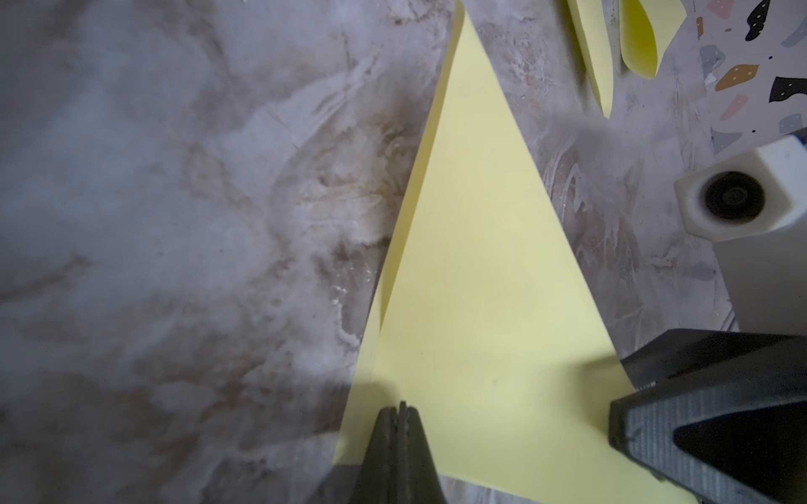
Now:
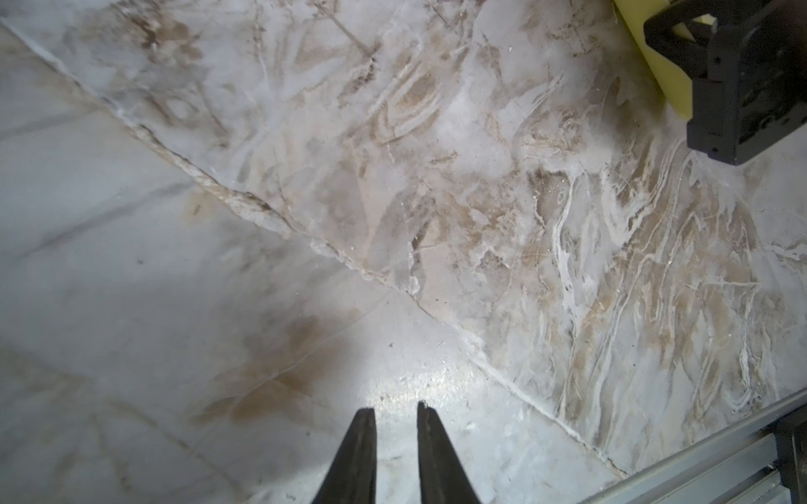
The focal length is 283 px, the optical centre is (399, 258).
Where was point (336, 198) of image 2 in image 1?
out of view
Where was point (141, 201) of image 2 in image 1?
out of view
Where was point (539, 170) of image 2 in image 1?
[343, 248]
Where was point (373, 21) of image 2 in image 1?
out of view
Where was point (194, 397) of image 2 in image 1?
out of view
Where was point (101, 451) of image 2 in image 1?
out of view
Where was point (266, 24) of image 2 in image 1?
out of view
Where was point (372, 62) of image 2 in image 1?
out of view
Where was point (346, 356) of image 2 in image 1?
out of view
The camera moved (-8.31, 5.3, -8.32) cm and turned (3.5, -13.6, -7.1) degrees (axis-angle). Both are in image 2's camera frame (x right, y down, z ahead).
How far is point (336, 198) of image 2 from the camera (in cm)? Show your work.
Match in image 1: out of view, so can't triangulate
Depth ≈ 13.4 cm
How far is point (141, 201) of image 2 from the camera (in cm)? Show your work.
Match in image 1: out of view, so can't triangulate
Depth ≈ 10.9 cm
